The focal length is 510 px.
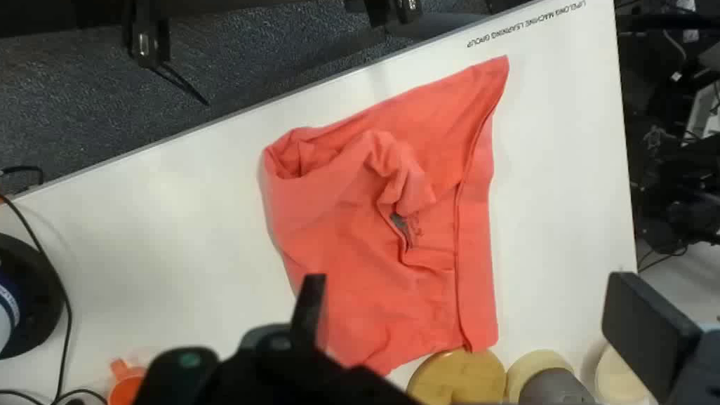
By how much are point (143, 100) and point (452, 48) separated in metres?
0.93

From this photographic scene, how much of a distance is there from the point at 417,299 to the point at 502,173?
20.7 centimetres

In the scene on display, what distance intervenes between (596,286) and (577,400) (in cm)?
17.8

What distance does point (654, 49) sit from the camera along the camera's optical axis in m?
1.19

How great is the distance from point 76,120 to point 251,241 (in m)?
0.86

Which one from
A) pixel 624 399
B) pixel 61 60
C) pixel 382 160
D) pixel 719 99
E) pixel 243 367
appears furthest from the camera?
pixel 719 99

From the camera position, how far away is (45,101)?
4.030 feet

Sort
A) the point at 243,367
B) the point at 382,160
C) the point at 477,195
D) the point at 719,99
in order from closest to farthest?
the point at 243,367, the point at 382,160, the point at 477,195, the point at 719,99

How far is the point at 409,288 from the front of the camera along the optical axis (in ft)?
2.30

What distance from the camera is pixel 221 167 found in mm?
598

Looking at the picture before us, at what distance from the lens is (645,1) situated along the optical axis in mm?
1033

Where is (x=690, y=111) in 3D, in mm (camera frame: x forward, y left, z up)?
(1507, -964, 264)

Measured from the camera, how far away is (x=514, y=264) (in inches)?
29.63

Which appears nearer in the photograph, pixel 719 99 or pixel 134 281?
pixel 134 281

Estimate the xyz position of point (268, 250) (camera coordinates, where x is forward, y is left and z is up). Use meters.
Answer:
(0.651, 0.116, -0.062)

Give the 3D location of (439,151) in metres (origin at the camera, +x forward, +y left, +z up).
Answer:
(0.642, -0.099, 0.064)

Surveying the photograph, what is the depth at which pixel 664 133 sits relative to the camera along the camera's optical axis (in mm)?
1329

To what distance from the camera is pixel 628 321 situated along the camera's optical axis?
0.469 ft

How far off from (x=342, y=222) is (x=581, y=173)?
1.145 feet

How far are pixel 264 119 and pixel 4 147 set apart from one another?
3.231ft

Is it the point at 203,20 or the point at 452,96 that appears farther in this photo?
the point at 203,20

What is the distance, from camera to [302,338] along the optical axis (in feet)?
0.39

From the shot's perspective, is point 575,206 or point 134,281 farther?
point 575,206
